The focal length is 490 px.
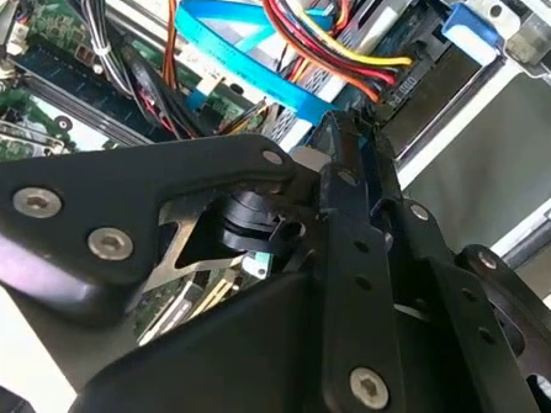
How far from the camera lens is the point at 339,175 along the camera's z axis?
12.0cm

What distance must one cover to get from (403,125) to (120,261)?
0.115 m

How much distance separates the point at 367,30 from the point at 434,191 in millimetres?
140

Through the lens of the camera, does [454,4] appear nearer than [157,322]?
Yes

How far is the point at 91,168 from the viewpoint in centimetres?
8.4

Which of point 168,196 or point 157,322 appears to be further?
point 157,322

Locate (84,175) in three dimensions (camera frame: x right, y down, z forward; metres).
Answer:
(-0.031, -0.005, 0.082)

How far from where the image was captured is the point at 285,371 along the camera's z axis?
0.069m

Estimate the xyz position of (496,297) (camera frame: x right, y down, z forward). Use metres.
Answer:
(0.050, 0.021, 0.107)

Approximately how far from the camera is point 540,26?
137mm

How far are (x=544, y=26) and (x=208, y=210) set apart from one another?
113mm

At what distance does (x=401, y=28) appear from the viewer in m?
0.150

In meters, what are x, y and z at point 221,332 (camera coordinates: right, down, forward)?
(-0.007, 0.017, 0.070)

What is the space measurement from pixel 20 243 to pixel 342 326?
45 millimetres

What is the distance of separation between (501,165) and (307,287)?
0.173 metres

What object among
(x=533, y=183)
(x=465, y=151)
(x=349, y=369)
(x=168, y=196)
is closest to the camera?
(x=349, y=369)

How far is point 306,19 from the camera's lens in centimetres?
14.7

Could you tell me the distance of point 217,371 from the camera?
65mm

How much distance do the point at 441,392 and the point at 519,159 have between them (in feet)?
0.538

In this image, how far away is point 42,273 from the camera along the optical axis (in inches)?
2.66

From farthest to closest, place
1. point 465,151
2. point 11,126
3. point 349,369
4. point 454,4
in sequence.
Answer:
point 11,126
point 465,151
point 454,4
point 349,369

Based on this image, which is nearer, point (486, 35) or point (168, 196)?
point (168, 196)

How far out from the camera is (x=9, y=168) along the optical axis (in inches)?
2.99
